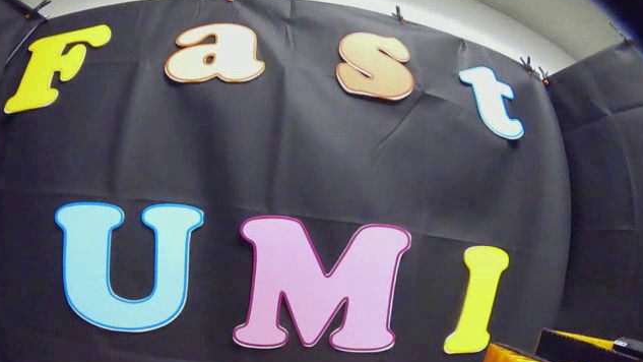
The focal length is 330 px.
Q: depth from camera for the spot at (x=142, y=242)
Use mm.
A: 429
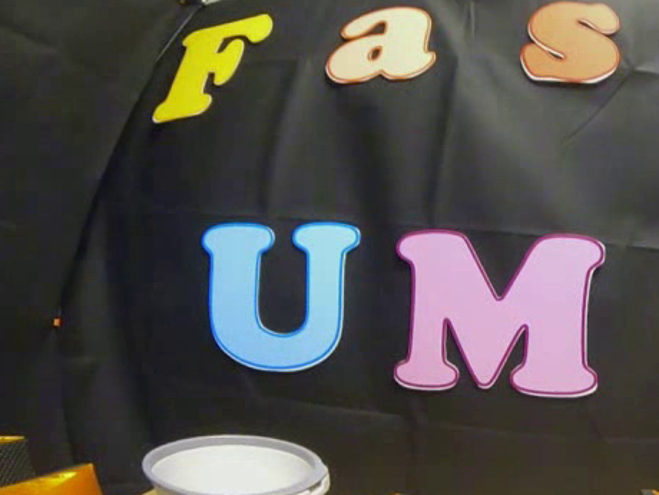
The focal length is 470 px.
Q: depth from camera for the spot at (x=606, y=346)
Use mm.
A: 650
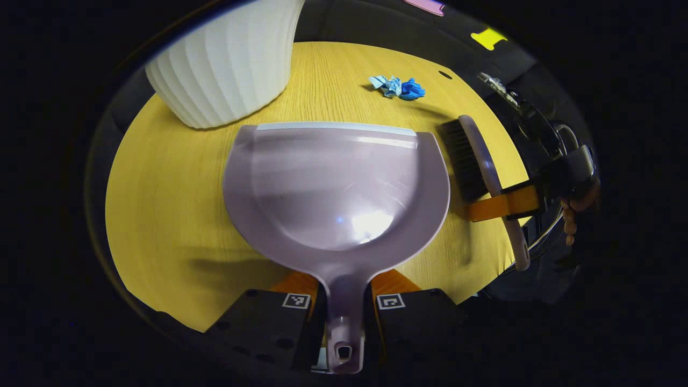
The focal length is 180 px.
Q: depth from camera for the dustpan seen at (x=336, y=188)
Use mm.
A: 157
